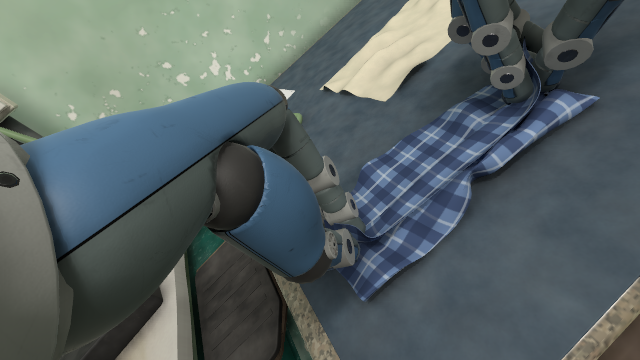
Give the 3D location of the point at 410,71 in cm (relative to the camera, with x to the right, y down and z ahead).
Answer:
(13.5, -16.2, 42.4)

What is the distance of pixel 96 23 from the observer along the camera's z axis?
588mm

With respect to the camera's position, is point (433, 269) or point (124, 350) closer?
point (433, 269)

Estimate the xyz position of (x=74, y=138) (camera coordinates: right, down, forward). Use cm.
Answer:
(-6.8, -1.2, 7.9)

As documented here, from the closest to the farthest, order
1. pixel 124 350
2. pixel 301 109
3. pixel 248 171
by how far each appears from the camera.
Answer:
1. pixel 248 171
2. pixel 124 350
3. pixel 301 109

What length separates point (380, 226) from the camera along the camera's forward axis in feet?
0.893

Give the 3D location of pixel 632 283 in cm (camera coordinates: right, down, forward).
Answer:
(17.7, 5.9, 16.1)

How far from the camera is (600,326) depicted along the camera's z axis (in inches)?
6.32

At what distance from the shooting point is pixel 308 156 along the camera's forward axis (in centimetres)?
21.3

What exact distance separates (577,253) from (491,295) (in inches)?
2.32

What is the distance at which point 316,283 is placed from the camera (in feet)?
0.919

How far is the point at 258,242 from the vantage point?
0.128 meters

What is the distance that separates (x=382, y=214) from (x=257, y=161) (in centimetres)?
18.6

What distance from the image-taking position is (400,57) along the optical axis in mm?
459

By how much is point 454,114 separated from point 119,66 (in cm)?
70.0

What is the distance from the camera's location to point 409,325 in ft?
0.691

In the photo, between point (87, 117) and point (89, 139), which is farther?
point (87, 117)

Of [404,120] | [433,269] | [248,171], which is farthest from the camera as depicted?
[404,120]

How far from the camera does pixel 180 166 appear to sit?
0.298 feet

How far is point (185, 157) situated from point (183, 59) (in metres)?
0.709

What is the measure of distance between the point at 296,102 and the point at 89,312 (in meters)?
0.554

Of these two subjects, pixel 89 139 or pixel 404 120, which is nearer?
pixel 89 139

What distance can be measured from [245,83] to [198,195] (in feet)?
0.307
